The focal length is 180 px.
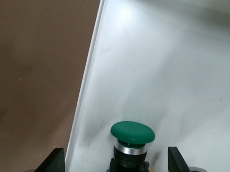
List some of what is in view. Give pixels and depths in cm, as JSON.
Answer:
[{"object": "green button", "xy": [132, 134], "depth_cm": 14.5}]

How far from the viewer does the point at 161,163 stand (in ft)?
0.583

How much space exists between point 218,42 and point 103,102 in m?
0.127

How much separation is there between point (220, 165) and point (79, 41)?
226 mm

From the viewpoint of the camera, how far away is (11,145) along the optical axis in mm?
264

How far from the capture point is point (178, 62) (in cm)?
17.0

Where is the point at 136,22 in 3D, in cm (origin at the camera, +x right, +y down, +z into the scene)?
(2.1, -6.1, 16.9)

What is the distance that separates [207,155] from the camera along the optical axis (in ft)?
0.572

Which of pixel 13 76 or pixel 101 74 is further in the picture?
pixel 13 76

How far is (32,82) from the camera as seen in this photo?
25.4 centimetres

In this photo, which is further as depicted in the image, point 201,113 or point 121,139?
point 201,113

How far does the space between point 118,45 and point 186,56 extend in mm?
67

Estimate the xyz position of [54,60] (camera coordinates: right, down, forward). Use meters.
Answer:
(-0.083, -0.035, 0.251)

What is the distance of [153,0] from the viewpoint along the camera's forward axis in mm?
168

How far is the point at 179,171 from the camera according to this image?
113mm

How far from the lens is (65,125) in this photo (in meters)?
0.255

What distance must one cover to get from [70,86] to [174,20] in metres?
0.161

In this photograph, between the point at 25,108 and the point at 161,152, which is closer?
the point at 161,152
